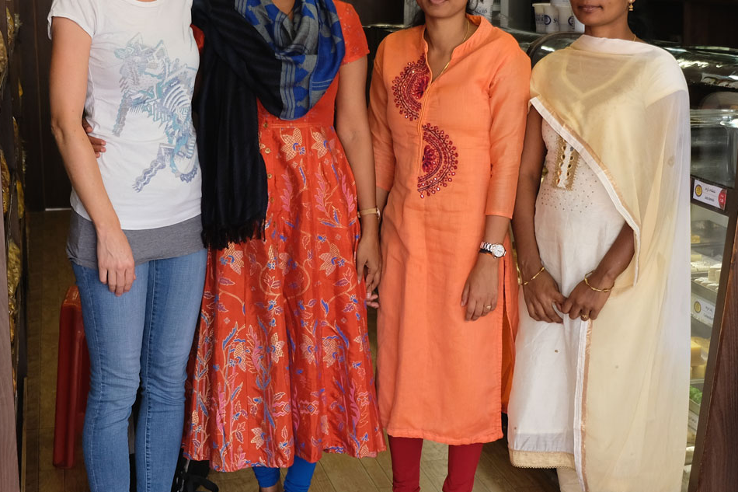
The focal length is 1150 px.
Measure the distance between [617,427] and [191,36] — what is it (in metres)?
1.22

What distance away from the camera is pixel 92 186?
2.25m

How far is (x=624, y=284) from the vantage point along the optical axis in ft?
7.76

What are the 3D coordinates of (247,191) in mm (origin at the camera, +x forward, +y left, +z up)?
(2428, 258, 116)

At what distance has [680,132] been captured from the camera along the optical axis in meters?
2.29

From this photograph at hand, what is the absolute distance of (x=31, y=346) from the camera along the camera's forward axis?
451cm

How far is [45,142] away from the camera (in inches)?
268

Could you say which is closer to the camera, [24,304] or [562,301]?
[562,301]

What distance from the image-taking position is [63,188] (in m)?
6.91

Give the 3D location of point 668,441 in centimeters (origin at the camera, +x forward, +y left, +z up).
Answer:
(243, -63, -41)

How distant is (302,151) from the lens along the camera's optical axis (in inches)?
99.9

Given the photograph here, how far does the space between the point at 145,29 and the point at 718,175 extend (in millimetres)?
1222

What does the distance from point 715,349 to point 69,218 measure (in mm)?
5211

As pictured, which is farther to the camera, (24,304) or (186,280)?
(24,304)

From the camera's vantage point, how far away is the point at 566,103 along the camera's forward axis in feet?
7.87

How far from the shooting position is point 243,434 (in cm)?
267

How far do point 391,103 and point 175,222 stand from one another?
1.84ft

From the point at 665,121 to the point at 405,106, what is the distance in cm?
58

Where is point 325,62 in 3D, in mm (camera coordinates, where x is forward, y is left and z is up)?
(2487, 96, 401)

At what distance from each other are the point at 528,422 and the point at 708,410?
1.34 ft

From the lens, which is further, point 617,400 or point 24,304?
point 24,304
